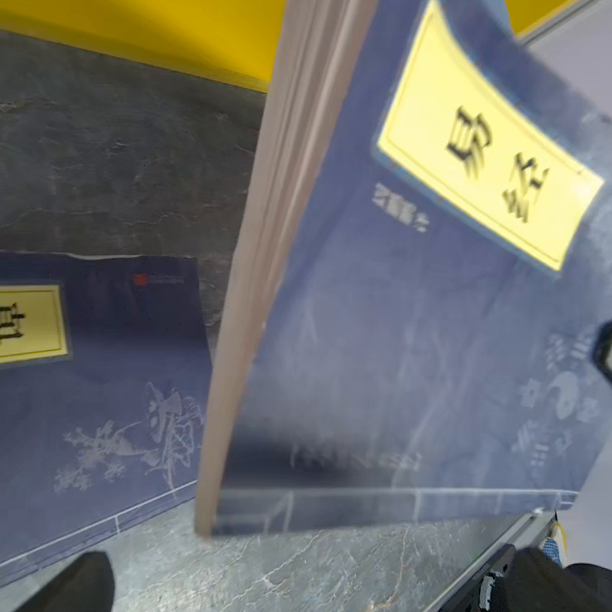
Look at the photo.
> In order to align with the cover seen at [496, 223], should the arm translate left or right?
right
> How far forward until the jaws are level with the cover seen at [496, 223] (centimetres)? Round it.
6 centimetres
